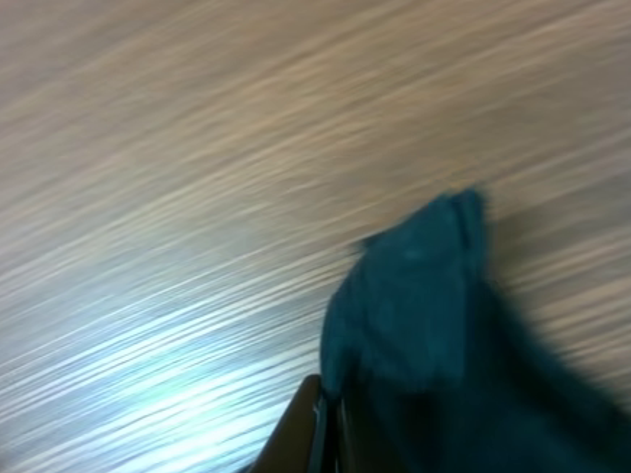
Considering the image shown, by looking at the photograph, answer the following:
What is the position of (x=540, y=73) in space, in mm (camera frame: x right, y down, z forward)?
(66, -48, 134)

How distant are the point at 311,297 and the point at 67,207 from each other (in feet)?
0.331

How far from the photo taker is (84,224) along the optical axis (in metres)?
0.172

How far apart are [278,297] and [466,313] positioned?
0.181 ft

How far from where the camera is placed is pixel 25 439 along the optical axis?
15.9cm

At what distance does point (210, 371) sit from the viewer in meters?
0.145

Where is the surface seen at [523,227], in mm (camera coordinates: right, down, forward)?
(57, -2, 127)

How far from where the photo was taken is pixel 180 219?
0.160 meters

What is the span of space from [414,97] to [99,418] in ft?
0.467

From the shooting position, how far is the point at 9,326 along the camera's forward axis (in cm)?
17.1

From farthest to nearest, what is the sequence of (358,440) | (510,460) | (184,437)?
(184,437)
(510,460)
(358,440)

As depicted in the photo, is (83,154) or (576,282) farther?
(83,154)

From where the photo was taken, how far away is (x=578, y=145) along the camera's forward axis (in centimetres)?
12.7

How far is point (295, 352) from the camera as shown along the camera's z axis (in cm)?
13.8

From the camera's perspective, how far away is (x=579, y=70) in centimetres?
13.1

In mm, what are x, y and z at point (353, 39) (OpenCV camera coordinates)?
(13, -66, 156)

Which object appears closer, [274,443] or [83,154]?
[274,443]

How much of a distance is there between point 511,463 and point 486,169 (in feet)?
0.256

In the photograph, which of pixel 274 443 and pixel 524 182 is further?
pixel 524 182

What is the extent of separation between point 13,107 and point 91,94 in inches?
1.53

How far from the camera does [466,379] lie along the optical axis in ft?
0.393

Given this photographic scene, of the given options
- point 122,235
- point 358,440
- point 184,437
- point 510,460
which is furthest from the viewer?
point 122,235
